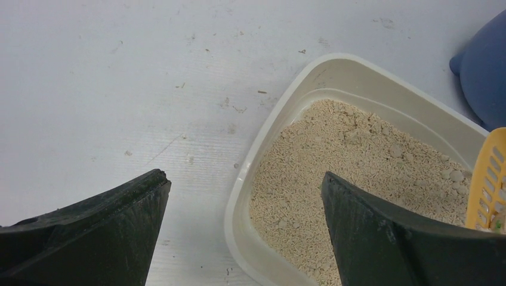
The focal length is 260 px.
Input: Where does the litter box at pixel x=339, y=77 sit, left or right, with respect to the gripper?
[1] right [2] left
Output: 1
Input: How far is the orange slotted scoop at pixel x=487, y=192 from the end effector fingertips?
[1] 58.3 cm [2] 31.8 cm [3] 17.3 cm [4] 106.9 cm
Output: 3
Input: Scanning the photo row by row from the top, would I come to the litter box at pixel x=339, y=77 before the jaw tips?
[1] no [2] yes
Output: 2
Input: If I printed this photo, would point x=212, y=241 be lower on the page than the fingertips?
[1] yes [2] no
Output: 1
